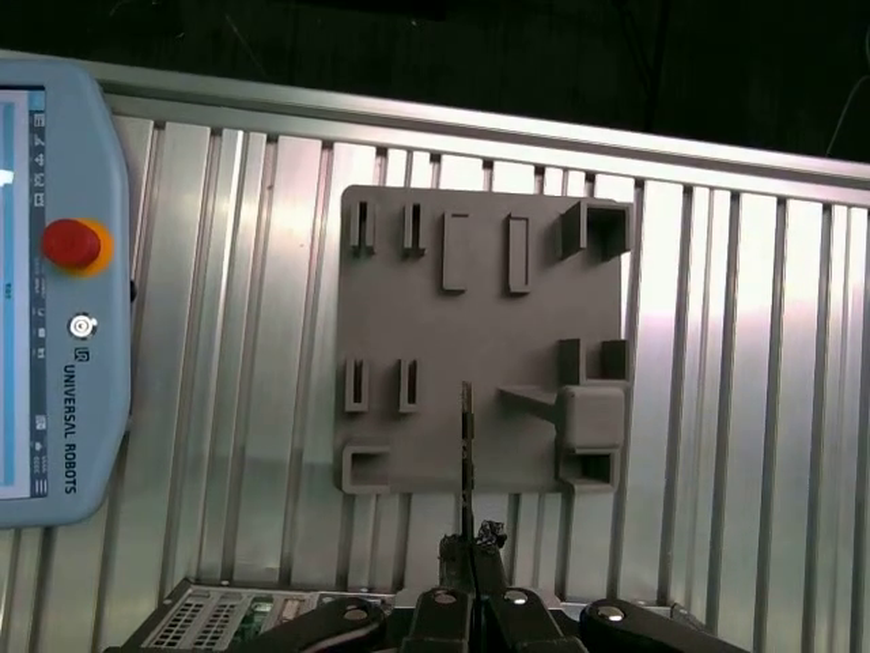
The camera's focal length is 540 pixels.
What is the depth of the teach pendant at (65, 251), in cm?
34.1
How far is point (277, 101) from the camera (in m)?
0.384
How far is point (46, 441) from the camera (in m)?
0.328
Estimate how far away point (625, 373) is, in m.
0.358
